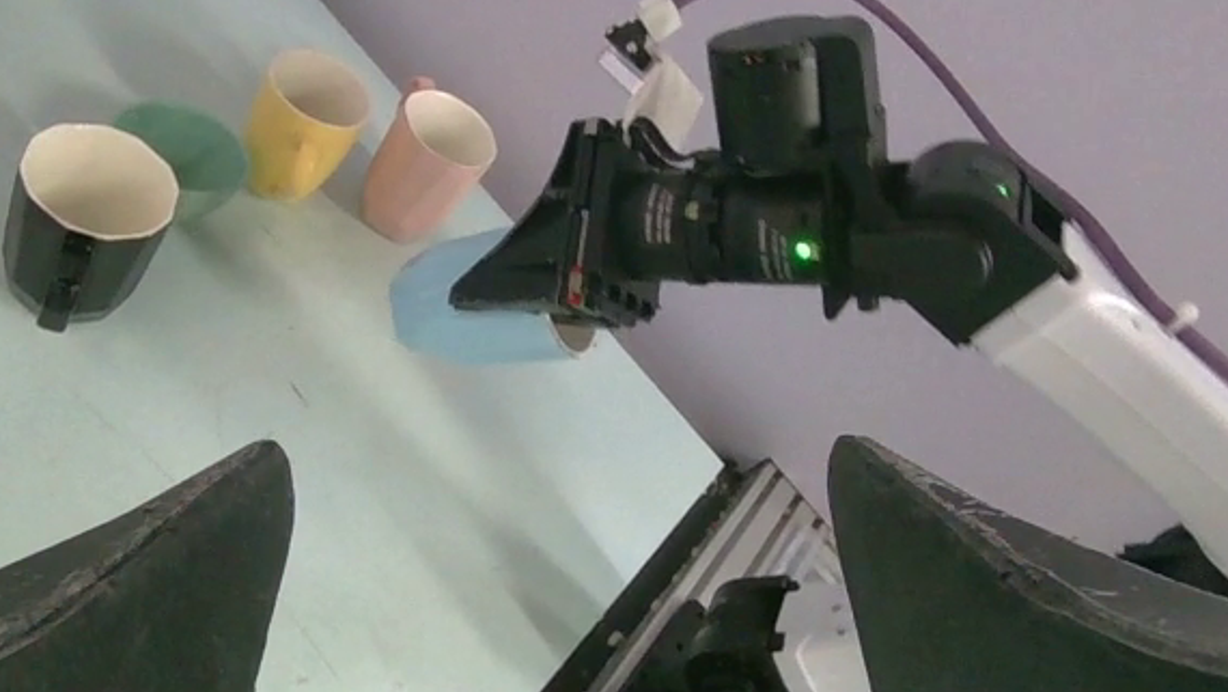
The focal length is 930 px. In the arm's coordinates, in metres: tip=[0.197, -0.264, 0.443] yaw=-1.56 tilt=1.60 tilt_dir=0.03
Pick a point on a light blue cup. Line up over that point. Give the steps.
Light blue cup: pixel (470, 337)
Spot straight below the gripper: below the image
Offset right in the image ≈ 0.103 m
Offset up in the image ≈ 0.266 m
Image right, in the arm's axes = (cos(yaw), sin(yaw)) = (cos(-1.56), sin(-1.56)) = (0.011, -1.000)
Image up, in the arm's axes = (-sin(yaw), cos(yaw)) = (1.000, 0.011)
Move = offset right · image right + offset up · image up = 0.103 · (0.011, -1.000) + 0.266 · (1.000, 0.011) = (0.267, -0.100) m
Goal = tip + move = (0.197, -0.264) + (0.267, -0.100) = (0.464, -0.364) m
Distance to move = √(0.267² + (-0.100)²) = 0.285 m
Already lined up (within 0.02 m)? 0.285 ≥ 0.02, so no
